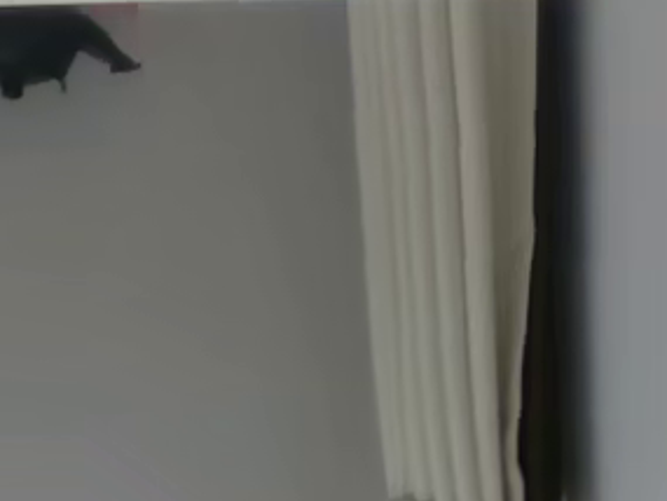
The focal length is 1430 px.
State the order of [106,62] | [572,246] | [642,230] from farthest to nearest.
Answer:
[106,62] > [572,246] > [642,230]

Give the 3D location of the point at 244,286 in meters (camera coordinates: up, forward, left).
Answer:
(-0.036, 1.428, 0.088)

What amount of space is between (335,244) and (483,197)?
321 mm

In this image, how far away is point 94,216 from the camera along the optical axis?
1.425m

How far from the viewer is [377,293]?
1.261 m

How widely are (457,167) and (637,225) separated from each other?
200 mm

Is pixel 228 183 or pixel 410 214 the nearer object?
pixel 410 214

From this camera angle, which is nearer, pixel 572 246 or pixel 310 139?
pixel 572 246

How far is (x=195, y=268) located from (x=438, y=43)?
0.391 m

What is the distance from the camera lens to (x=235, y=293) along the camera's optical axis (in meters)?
1.427

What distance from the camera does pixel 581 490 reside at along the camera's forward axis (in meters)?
1.147

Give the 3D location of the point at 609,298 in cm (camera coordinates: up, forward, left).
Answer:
(-3.6, 106.0, -20.1)

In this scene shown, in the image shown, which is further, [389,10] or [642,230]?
[389,10]

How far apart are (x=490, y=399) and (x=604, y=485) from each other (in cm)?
11.5

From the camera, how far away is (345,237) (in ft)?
4.721

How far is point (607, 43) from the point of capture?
1.041 meters

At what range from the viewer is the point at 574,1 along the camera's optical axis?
3.648 ft

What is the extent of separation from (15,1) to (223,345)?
2.704ft

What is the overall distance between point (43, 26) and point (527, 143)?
1.618 ft

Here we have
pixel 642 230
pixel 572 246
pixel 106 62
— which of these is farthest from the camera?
pixel 106 62

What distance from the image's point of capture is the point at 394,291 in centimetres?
123.7

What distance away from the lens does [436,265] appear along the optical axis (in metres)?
1.177

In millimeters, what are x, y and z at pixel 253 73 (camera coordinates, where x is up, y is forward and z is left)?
(175, 1445, 79)
